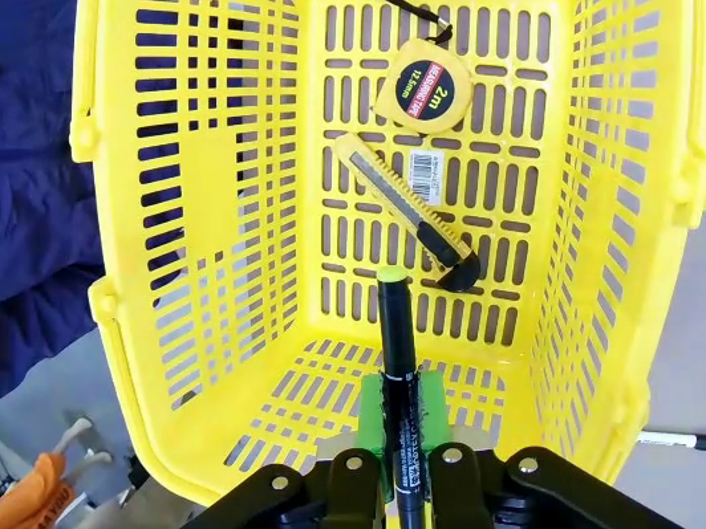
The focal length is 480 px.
Question: Has the slim black marker at pixel [398, 406] got more than 27 centimeters of space between it and the camera?
Answer: No

Question: need distance the yellow utility knife at pixel [405, 206] to the basket floor at pixel [504, 220]
Answer: Around 7.2 centimeters

Question: Which has the larger depth value, the yellow-and-black tape measure at pixel [425, 85] or the yellow utility knife at pixel [405, 206]?
Answer: The yellow utility knife

Question: distance camera the spot at pixel [63, 395]
Answer: Around 229.9 centimeters

